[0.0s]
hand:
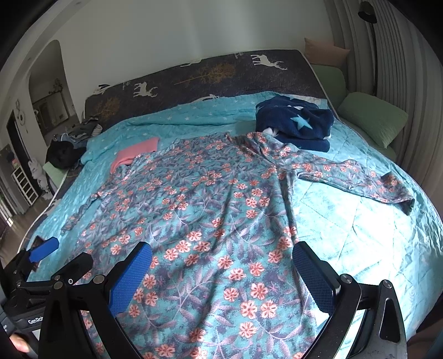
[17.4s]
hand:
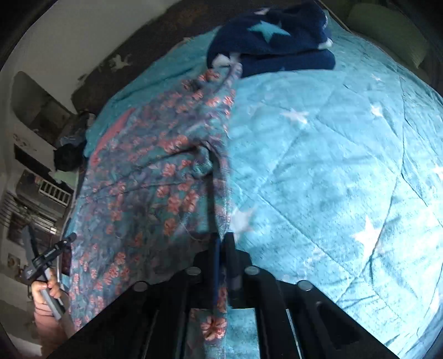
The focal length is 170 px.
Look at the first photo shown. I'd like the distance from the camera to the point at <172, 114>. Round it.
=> approximately 36 in
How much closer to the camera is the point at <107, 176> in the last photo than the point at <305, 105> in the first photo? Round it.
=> 5 in
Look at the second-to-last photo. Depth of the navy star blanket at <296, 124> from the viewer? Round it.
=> approximately 14 in
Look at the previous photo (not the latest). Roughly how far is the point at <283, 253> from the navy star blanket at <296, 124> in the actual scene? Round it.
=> approximately 12 in
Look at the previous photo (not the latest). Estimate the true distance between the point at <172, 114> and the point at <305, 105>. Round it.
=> approximately 29 in
